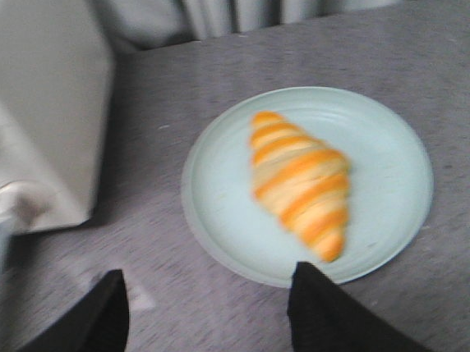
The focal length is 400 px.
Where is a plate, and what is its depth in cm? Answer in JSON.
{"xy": [390, 175], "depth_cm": 35.4}
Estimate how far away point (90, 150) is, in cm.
37.1
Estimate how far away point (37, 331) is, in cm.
33.5
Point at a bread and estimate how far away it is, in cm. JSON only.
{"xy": [301, 182], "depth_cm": 32.5}
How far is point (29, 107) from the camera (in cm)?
27.4
